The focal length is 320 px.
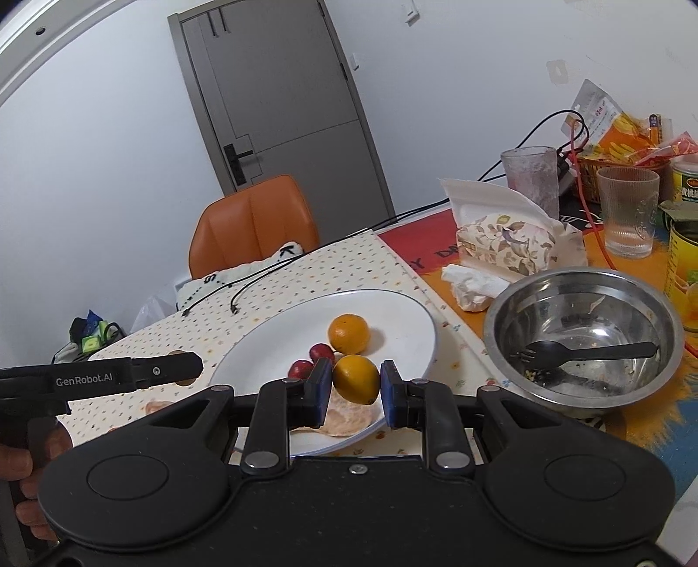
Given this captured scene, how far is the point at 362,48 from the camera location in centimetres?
126.7

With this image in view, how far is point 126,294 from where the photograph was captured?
1.622 metres

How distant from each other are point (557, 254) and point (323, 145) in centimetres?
164.3

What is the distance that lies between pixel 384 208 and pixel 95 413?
5.845ft

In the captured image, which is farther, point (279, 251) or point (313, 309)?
point (279, 251)

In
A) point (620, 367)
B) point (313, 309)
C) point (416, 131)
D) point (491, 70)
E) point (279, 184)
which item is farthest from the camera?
point (416, 131)

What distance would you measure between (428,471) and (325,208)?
6.014ft

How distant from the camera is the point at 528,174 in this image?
1.132ft

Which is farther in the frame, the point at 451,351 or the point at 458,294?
the point at 458,294

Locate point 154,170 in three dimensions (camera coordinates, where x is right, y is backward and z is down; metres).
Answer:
(-1.128, -1.455, -0.649)

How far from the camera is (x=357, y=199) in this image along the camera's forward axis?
1842 millimetres

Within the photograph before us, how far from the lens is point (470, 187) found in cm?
31.9

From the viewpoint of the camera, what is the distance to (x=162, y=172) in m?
1.477

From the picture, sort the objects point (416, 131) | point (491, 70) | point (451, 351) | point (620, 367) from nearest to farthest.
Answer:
1. point (620, 367)
2. point (451, 351)
3. point (491, 70)
4. point (416, 131)

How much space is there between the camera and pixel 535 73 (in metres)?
0.545

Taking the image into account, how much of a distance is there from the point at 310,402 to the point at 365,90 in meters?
1.768

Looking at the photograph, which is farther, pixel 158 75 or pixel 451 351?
pixel 158 75

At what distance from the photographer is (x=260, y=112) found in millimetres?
1518

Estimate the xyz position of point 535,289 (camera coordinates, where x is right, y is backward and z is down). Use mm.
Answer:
(143, -238, 1)

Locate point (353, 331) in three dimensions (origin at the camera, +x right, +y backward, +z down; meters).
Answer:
(-0.005, -0.290, 0.039)

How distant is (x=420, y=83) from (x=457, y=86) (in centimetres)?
23.8

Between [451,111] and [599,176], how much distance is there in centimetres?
79.2

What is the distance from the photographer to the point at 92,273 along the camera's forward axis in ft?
4.938
